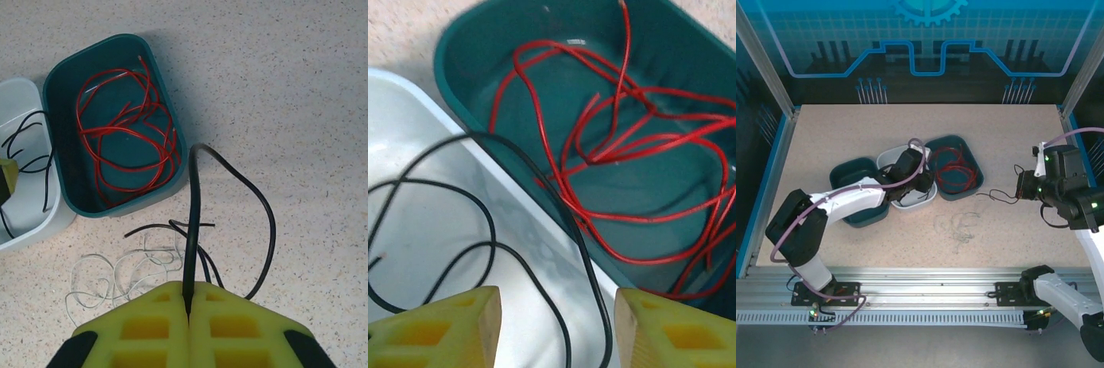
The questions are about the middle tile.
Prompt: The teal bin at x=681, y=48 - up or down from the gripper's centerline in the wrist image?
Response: up

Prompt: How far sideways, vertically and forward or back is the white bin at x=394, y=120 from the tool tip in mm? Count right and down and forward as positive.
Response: -103, -24, 122

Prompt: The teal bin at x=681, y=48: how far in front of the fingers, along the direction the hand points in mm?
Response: 175

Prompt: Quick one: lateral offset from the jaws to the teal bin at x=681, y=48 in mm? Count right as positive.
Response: 87

